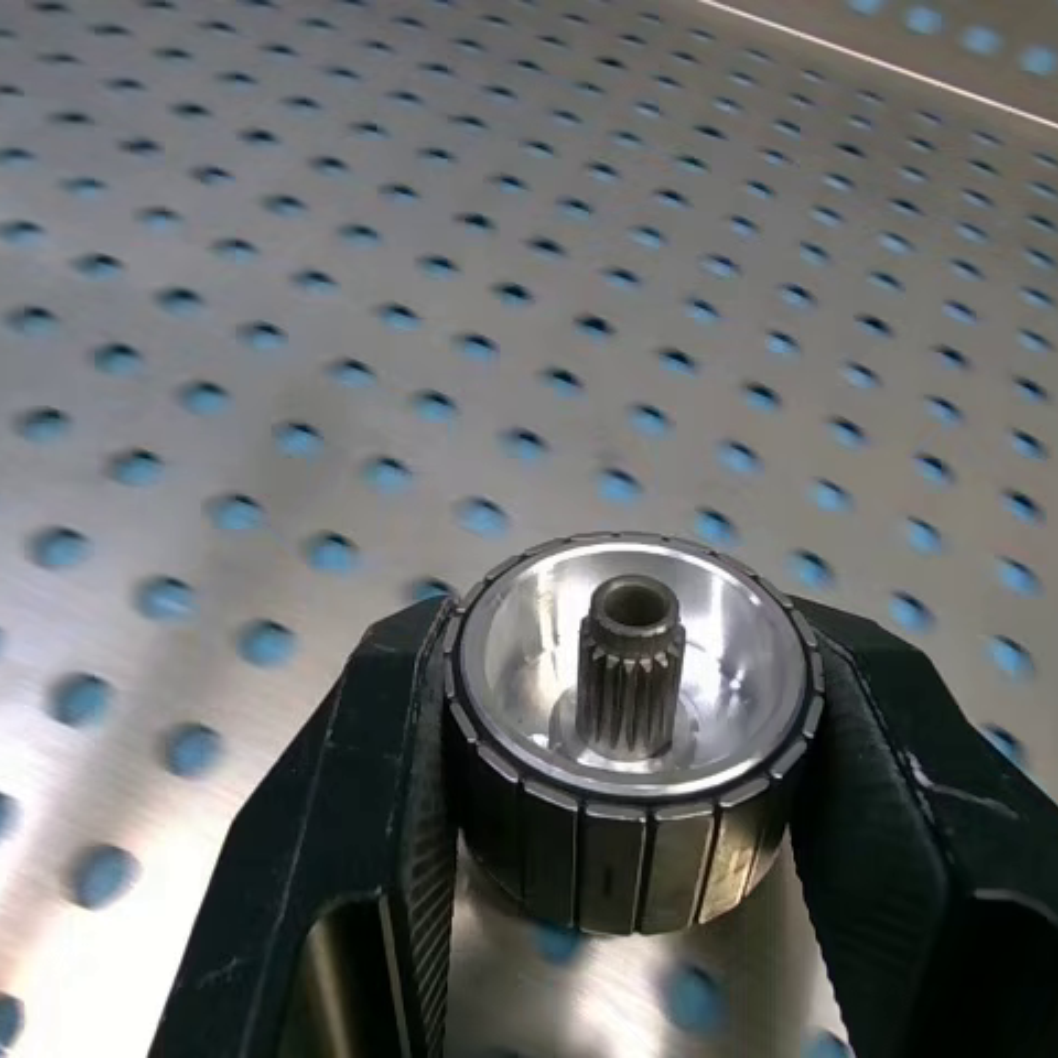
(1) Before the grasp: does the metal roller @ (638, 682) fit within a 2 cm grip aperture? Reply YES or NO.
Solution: NO
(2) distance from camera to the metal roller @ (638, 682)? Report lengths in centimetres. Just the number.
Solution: 7.6
